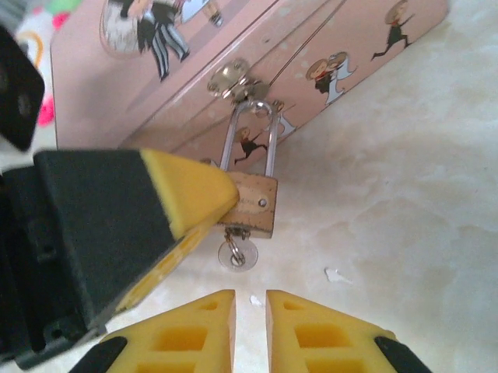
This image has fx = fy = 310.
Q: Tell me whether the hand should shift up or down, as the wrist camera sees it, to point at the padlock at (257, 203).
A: Shift up, then it points at the padlock at (257, 203).
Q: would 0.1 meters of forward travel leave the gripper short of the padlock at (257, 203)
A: No
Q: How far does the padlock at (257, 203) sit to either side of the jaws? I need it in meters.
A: Estimate: 0.003 meters right.
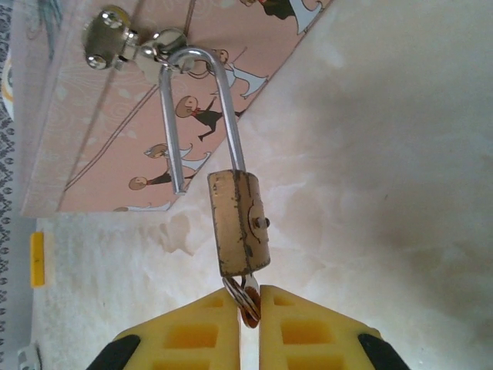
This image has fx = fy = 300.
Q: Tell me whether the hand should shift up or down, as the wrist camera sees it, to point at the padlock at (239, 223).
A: Shift up, then it points at the padlock at (239, 223).
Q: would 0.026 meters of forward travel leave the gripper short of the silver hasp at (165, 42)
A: Yes
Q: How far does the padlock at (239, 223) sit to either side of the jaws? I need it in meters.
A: Estimate: 0.002 meters left.
